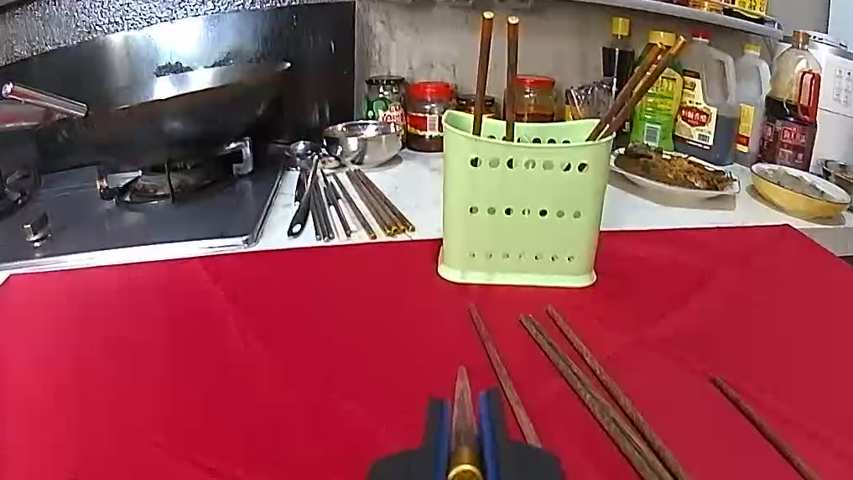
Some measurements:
(1) How wide is the green perforated utensil holder near x=520, y=202, so I know how far to open the claw?
1) 37 mm
2) 70 mm
3) 132 mm
4) 251 mm
Solution: 3
(2) Tell me the distance between the red table near x=191, y=378 and the gold-capped wooden chopstick near x=464, y=437.
1) 127 mm
2) 276 mm
3) 601 mm
Solution: 2
(3) Which object lies further away from the lens, the red table near x=191, y=378 or the gold-capped wooden chopstick near x=464, y=437?
1) the gold-capped wooden chopstick
2) the red table
Solution: 2
